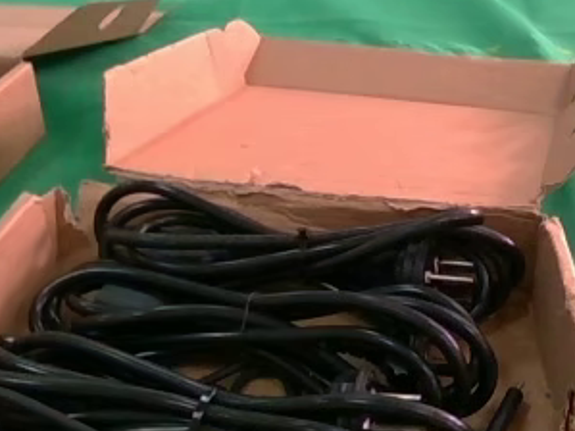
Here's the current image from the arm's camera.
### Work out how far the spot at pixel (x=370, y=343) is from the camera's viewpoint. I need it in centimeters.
Roughly 29.8 cm from the viewpoint.

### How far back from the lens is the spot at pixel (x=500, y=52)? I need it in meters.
The depth is 0.562 m.

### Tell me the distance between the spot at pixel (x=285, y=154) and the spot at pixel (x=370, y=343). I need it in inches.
About 6.7 in.

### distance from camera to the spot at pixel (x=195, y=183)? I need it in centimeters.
It's about 39.4 cm away.

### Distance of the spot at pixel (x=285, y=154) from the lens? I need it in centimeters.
It's roughly 44.1 cm from the lens.

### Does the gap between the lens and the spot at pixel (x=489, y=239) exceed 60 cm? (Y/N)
N.

